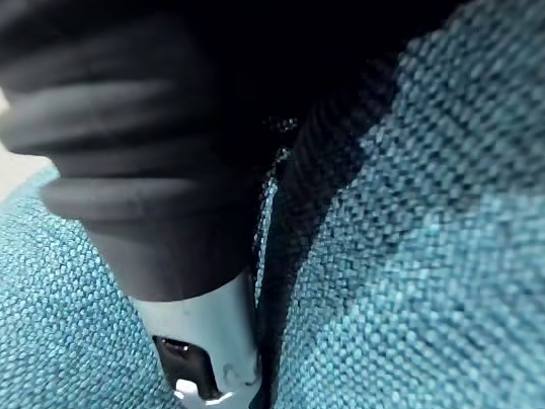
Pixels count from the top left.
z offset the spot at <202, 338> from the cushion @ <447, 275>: 2.0 centimetres
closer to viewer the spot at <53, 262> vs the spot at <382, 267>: the spot at <382, 267>
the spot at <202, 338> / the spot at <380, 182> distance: 5.2 centimetres
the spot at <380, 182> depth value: 5.6 centimetres
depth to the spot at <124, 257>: 6.2 centimetres
